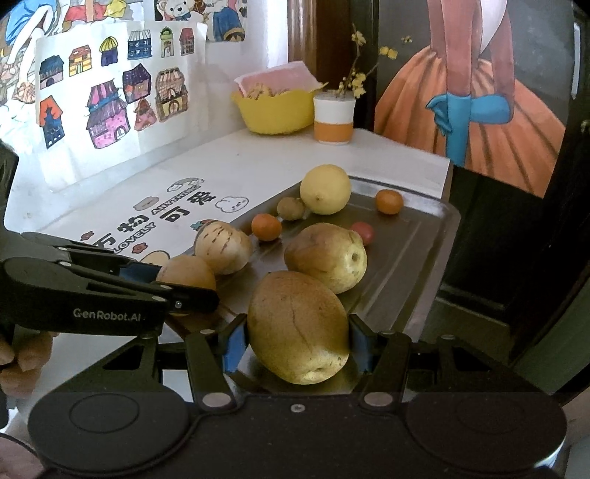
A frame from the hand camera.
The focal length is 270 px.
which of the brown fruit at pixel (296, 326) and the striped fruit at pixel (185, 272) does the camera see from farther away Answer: striped fruit
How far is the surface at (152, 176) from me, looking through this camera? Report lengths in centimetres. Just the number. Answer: 41.8
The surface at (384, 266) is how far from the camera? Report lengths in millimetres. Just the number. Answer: 234
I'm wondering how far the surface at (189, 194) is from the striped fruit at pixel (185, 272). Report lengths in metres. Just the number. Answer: 0.215
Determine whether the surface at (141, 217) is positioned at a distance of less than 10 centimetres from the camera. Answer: nope
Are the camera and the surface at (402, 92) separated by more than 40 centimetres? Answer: yep
